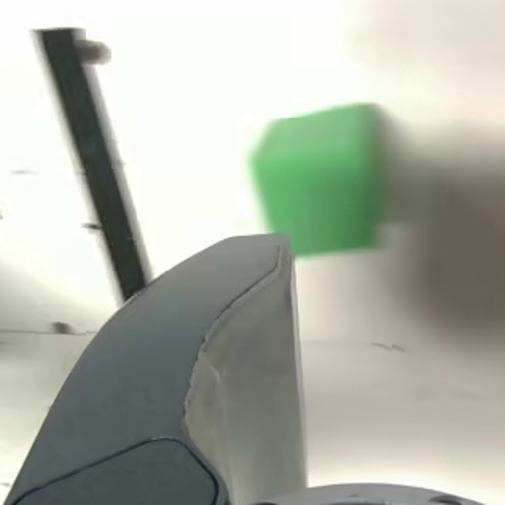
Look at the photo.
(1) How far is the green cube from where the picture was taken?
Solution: 203 mm
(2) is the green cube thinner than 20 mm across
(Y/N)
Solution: N
